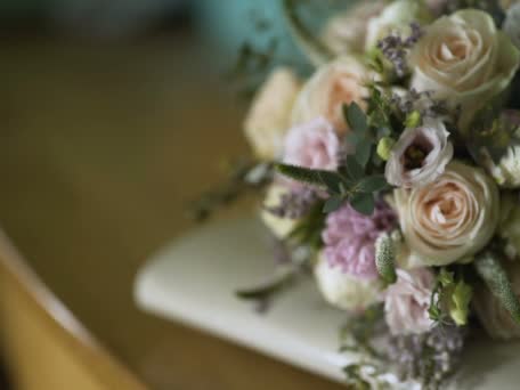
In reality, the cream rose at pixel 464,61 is 6.2 cm wide.
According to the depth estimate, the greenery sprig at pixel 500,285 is 57.4 cm from the camera.
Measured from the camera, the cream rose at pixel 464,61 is 58.6 cm away.
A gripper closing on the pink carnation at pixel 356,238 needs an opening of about 4.7 cm.
